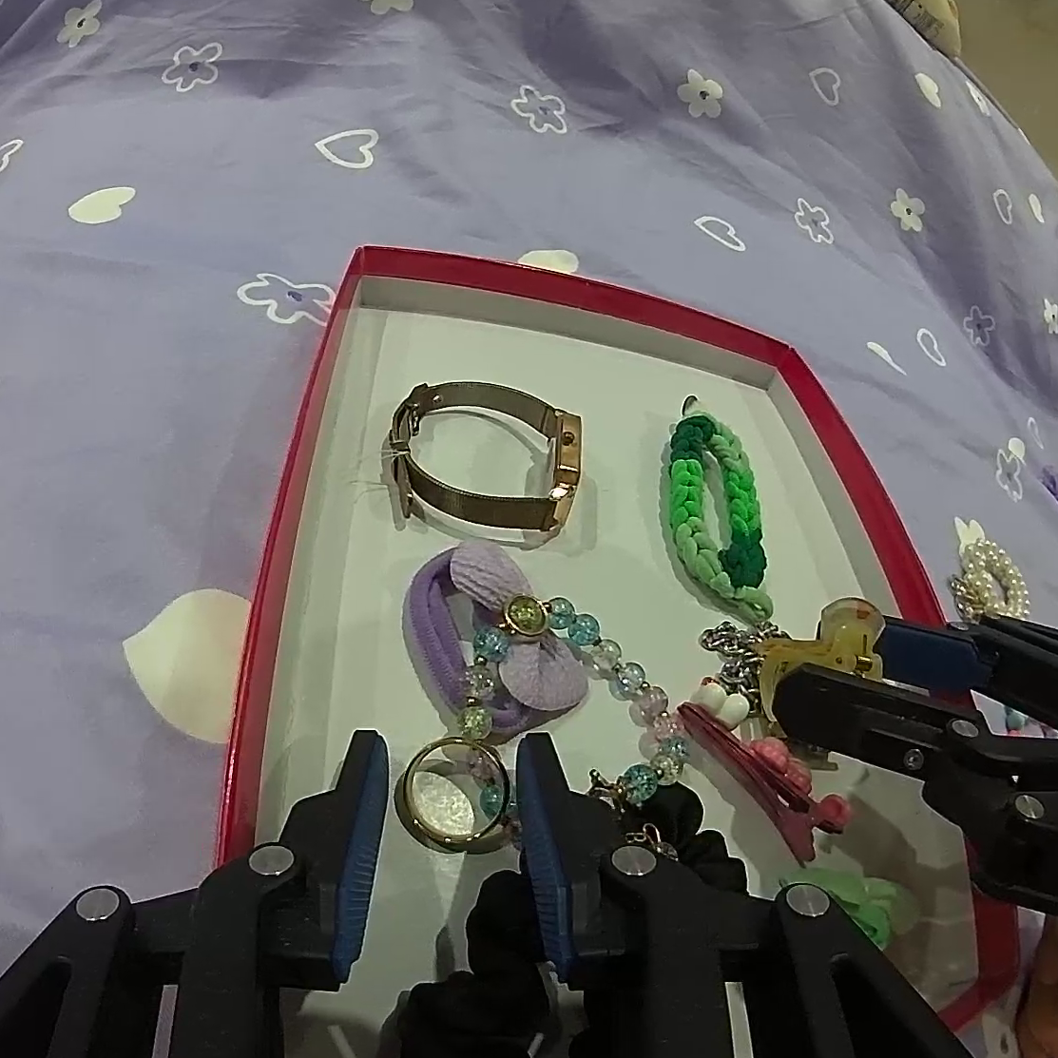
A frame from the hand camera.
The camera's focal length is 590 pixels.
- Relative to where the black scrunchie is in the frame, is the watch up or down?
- Up
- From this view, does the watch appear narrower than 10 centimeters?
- Yes
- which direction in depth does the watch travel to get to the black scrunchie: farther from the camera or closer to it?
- Closer
